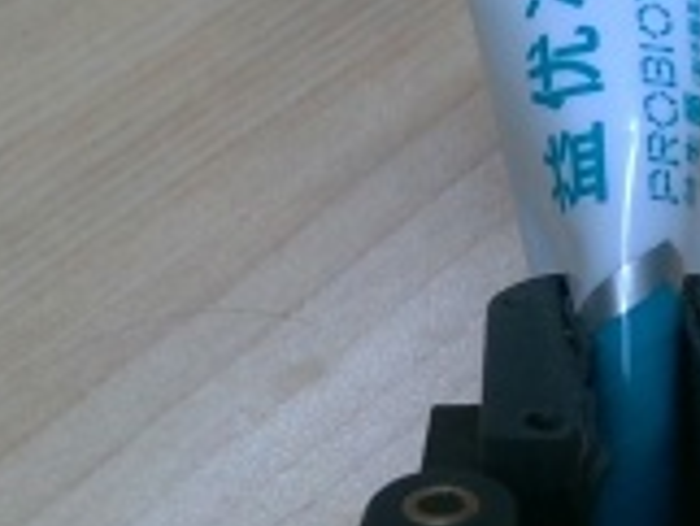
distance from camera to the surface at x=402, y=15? About 166 millimetres.
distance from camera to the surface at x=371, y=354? About 157 millimetres.
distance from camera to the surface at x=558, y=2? About 94 millimetres.
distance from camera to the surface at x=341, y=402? About 157 millimetres.
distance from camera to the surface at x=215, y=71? About 172 millimetres.
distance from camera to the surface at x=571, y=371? About 83 millimetres.
